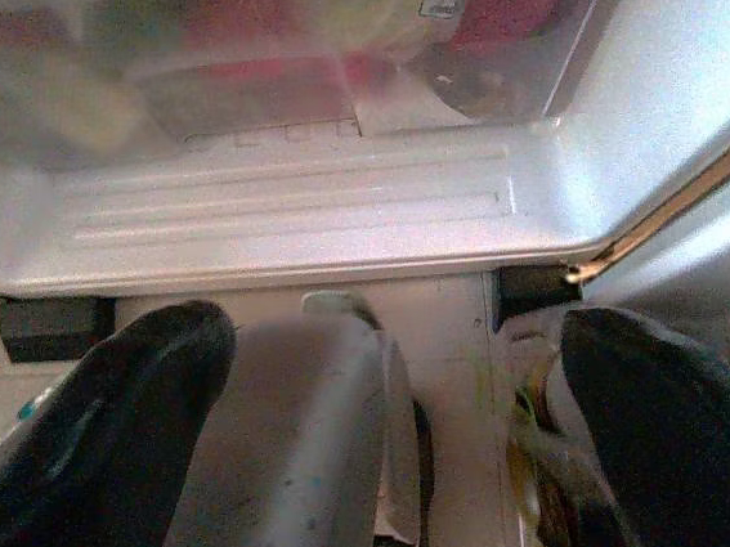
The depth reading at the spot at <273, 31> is 369 millimeters.
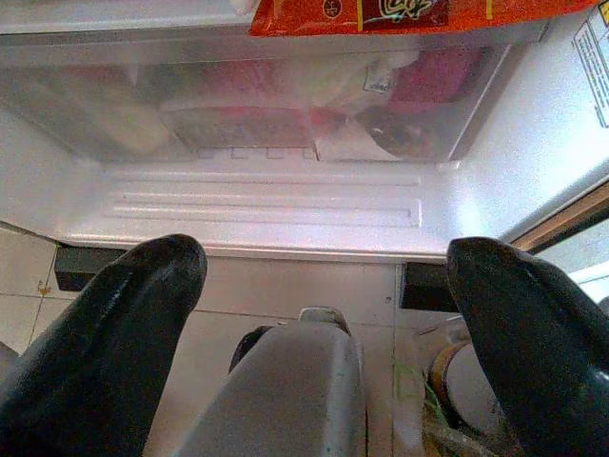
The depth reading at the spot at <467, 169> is 497 millimeters.
